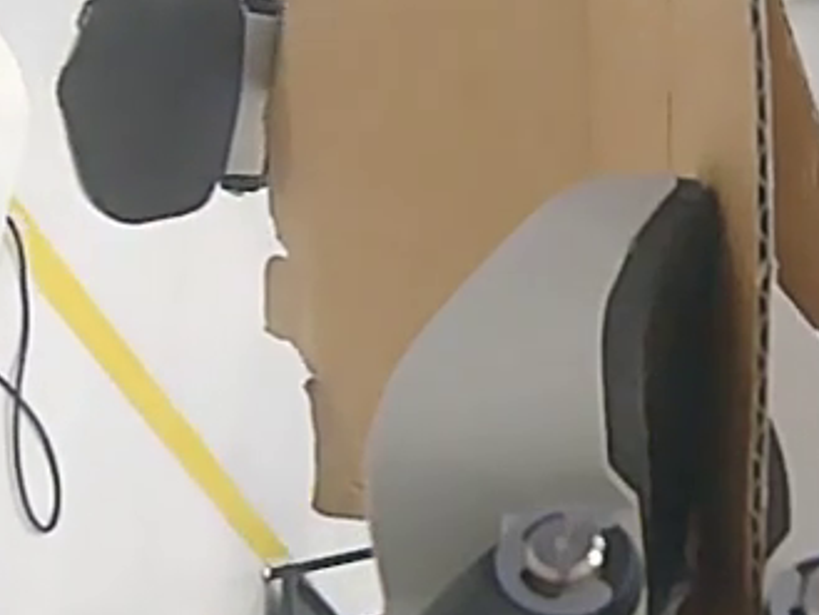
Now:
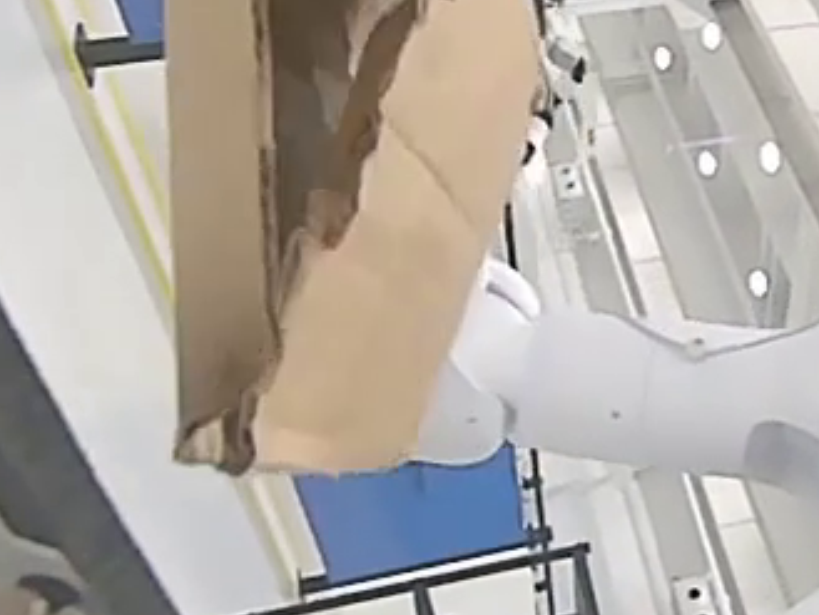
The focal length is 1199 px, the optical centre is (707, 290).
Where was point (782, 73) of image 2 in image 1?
out of view
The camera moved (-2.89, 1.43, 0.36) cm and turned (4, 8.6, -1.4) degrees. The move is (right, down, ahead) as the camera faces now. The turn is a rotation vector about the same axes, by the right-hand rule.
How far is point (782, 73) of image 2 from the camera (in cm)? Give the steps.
Match in image 1: out of view, so can't triangulate
Depth by eye ≈ 622.3 cm
